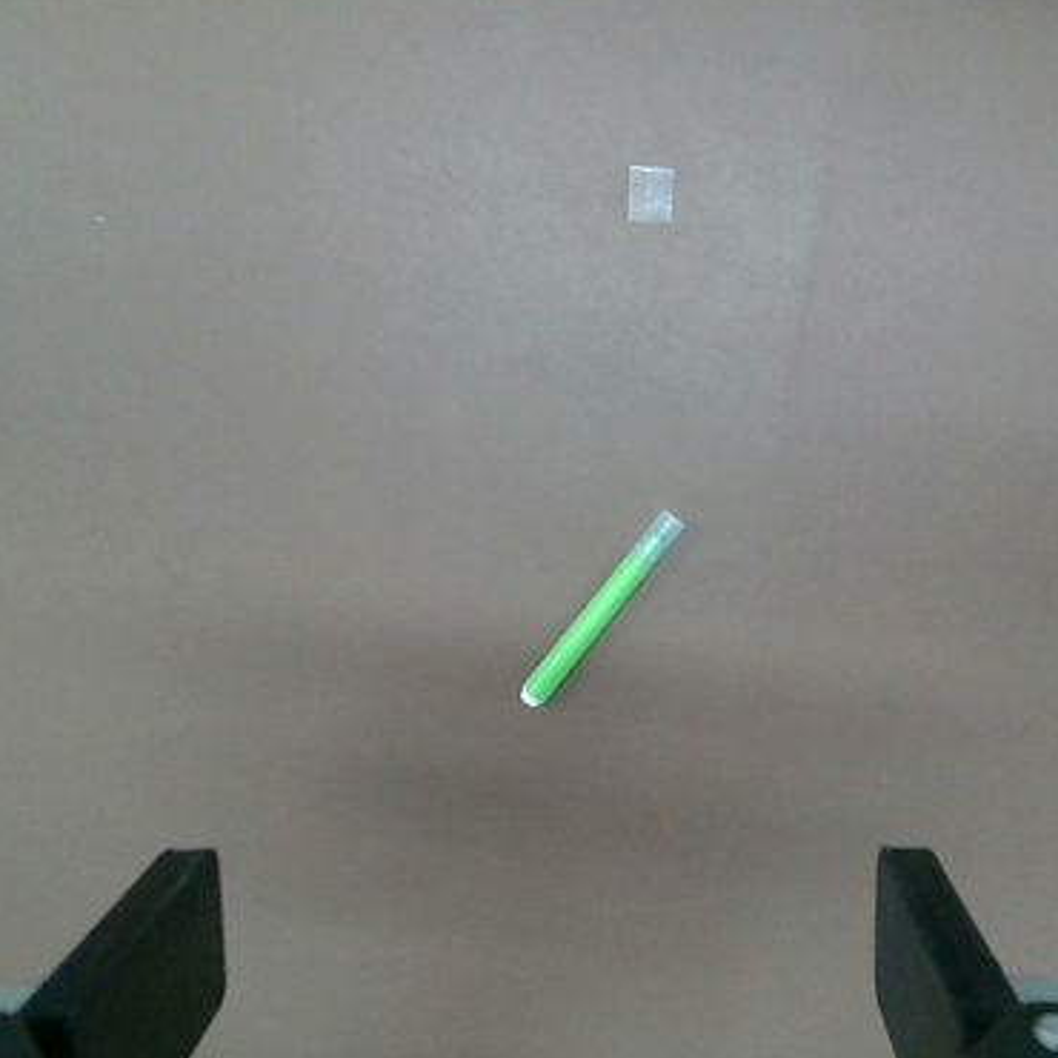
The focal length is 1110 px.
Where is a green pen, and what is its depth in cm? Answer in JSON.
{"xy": [664, 527], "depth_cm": 61.2}
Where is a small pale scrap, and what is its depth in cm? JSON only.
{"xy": [653, 184], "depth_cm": 60.3}
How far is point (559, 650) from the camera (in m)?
0.61
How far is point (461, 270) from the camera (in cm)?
60.5
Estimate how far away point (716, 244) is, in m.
0.60
